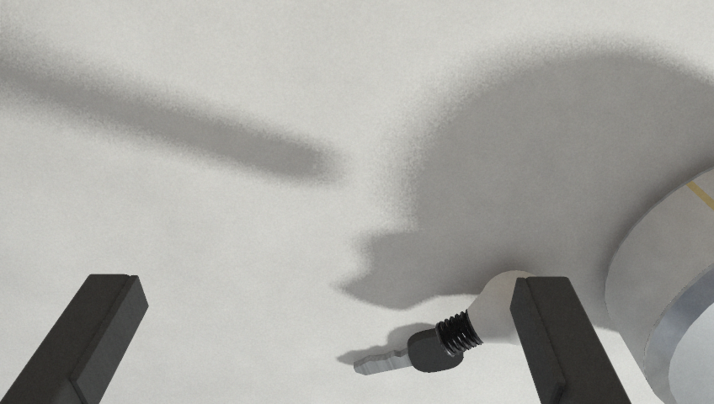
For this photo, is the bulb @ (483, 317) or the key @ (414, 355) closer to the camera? The bulb
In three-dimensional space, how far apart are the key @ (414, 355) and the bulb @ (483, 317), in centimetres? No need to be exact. 4 centimetres
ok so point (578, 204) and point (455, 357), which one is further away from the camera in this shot Point (455, 357)
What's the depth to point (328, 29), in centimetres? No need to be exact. 11 centimetres
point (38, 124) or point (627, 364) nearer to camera Point (38, 124)
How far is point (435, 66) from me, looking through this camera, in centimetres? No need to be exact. 12 centimetres
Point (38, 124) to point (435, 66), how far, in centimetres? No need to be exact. 10 centimetres
